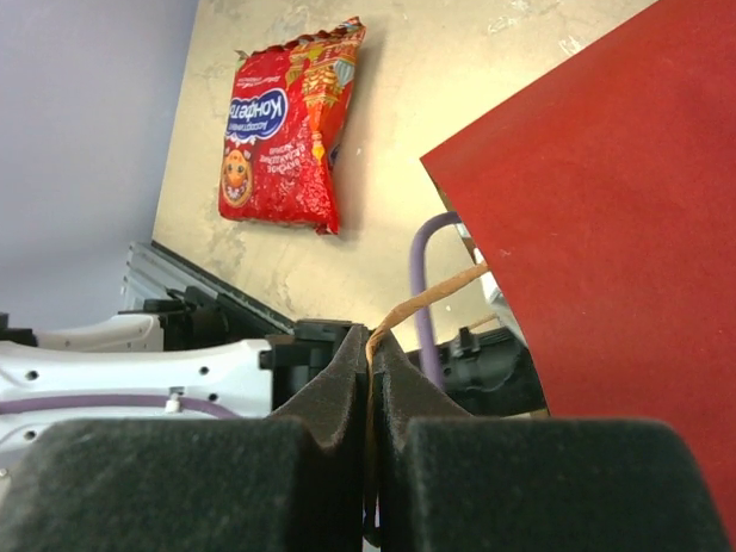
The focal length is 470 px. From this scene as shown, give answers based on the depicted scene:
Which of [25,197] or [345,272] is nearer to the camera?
[345,272]

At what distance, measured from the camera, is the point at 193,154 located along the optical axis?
0.749 meters

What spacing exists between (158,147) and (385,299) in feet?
1.756

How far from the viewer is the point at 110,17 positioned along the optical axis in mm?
691

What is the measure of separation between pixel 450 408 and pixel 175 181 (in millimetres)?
793

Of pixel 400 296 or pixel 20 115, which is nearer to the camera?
pixel 400 296

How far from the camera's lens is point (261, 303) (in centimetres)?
64.3

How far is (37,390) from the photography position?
0.860 ft

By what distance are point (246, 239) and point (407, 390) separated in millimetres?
605

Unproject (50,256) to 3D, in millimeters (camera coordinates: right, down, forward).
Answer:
(-501, -30, 738)

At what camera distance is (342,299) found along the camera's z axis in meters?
0.556

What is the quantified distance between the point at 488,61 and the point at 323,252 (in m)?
0.276

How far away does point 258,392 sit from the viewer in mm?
305

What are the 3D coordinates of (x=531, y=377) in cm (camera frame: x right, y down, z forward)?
(9.8, 6.1, 27.7)

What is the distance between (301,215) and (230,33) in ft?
1.155

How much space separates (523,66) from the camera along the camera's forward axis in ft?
1.410

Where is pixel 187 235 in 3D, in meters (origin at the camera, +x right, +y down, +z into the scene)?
(-0.289, -0.065, 0.755)

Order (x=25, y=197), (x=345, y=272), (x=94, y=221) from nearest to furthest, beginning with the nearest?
(x=345, y=272), (x=25, y=197), (x=94, y=221)

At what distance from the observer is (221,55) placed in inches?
27.96

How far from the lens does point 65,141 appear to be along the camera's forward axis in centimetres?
70.0

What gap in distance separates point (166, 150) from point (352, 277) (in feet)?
1.575

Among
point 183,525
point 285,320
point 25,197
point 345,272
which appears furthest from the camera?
point 25,197

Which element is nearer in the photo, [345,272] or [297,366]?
[297,366]
